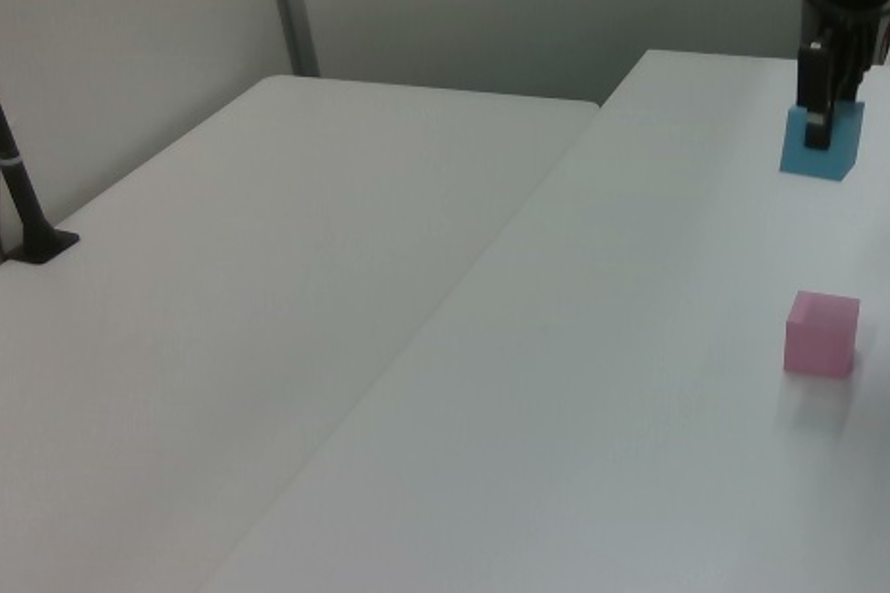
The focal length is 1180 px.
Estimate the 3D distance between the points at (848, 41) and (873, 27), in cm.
7.3
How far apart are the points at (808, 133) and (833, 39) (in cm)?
9.0
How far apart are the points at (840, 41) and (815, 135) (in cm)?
8.8
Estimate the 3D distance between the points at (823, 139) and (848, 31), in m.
0.096
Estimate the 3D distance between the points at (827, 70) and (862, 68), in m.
0.099
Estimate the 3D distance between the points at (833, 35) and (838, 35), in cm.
0.5
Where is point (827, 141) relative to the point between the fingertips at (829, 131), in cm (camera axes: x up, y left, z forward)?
-1.6, 0.9, -3.3
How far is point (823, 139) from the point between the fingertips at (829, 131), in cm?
3.9
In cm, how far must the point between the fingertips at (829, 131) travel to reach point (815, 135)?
4.2
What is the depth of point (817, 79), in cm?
101.3
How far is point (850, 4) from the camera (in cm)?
99.8
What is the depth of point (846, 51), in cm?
103.0
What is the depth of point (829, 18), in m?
1.009
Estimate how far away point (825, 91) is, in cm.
101.8
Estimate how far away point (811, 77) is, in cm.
101.5
